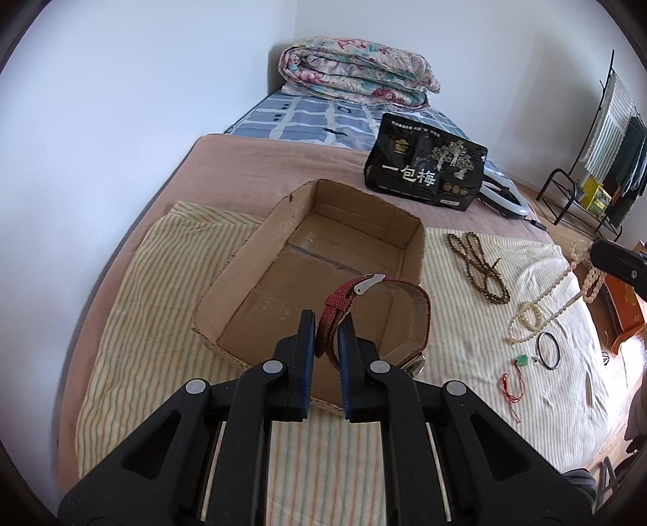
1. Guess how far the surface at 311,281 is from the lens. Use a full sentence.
From where the picture was taken, the surface at 311,281 is about 11.6 inches away.
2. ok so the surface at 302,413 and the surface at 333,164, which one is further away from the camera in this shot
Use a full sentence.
Between the surface at 302,413 and the surface at 333,164, the more distant from the lens is the surface at 333,164.
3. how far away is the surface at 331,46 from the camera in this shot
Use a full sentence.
The z-distance from the camera to the surface at 331,46 is 30.4 inches.
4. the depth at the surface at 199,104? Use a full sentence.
Seen from the camera, the surface at 199,104 lies at a depth of 17.5 inches.
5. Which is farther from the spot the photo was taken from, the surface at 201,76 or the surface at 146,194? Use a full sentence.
Of the surface at 201,76 and the surface at 146,194, the camera is farther from the surface at 201,76.
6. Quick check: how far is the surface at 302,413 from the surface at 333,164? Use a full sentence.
A straight line from the surface at 302,413 to the surface at 333,164 would be 19.8 inches long.
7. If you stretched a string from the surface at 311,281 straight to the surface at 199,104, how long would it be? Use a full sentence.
The 3D distance between the surface at 311,281 and the surface at 199,104 comes to 19.2 inches.
